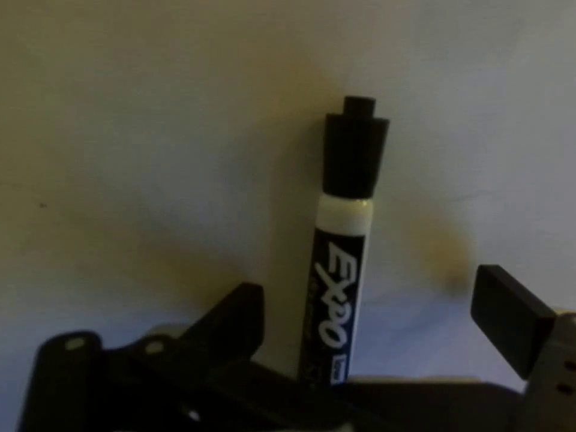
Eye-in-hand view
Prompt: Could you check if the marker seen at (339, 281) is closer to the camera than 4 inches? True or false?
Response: false

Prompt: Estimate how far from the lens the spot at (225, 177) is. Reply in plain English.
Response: I'd say 5.2 inches.

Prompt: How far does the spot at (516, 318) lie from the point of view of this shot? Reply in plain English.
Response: Depth: 5.3 inches.

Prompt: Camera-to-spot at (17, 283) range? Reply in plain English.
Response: Close to 5.0 inches.

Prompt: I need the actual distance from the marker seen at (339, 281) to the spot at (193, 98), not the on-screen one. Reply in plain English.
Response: Roughly 2.7 inches.

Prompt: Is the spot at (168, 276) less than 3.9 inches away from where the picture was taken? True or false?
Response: false

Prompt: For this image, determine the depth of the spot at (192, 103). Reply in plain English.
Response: I'd say 4.9 inches.

